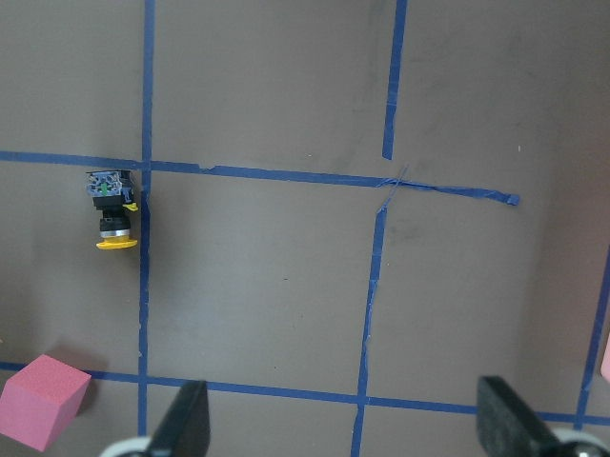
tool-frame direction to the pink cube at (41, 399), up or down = down
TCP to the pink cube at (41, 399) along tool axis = 259 mm
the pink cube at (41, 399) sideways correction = 276 mm left
